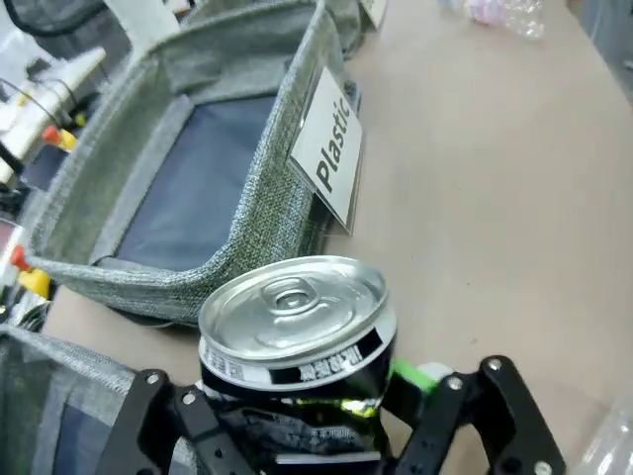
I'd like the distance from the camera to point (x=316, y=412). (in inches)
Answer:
3.9 in.
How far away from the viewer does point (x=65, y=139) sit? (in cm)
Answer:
65.9 cm.
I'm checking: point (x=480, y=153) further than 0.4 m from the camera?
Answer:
No.
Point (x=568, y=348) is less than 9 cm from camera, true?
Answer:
No.
